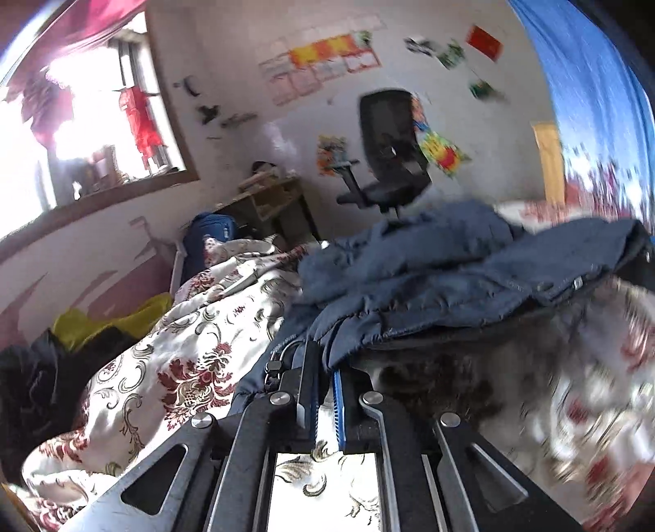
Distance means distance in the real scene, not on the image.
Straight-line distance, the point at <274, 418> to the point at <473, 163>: 229.8 cm.
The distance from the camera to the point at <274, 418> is 6.9 cm.
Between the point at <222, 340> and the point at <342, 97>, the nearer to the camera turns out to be the point at <222, 340>.
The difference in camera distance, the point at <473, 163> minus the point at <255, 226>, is 64.3 cm.
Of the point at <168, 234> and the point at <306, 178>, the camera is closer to the point at <168, 234>.
